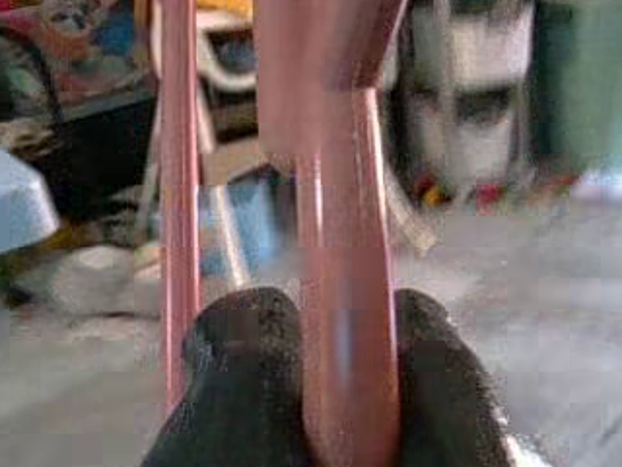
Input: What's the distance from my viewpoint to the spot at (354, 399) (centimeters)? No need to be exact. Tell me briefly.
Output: Along the camera's viewing axis, the spot at (354, 399) is 7cm out.
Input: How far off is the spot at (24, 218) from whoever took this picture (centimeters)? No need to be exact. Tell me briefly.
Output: The spot at (24, 218) sits 54cm from the camera.
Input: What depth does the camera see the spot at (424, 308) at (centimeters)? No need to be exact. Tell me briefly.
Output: The spot at (424, 308) has a depth from the camera of 9cm.
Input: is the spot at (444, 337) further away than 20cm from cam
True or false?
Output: false
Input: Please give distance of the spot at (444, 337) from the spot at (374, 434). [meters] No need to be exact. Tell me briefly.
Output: The direct distance between the spot at (444, 337) and the spot at (374, 434) works out to 0.02m.
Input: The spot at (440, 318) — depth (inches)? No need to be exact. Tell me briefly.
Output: The spot at (440, 318) sits 3in from the camera.
